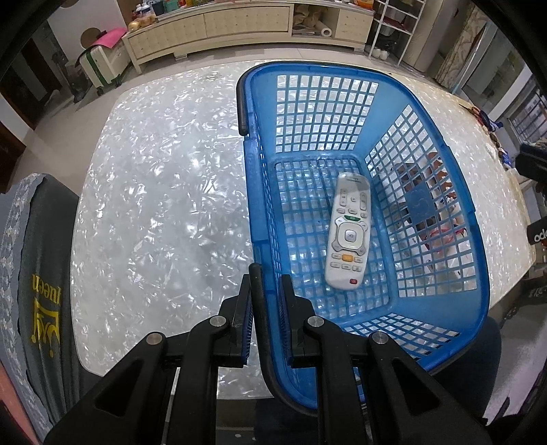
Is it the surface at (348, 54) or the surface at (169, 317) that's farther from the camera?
the surface at (348, 54)

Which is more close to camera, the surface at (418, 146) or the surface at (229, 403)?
the surface at (418, 146)

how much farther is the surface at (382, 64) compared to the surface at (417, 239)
942 millimeters

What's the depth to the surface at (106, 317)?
216 millimeters

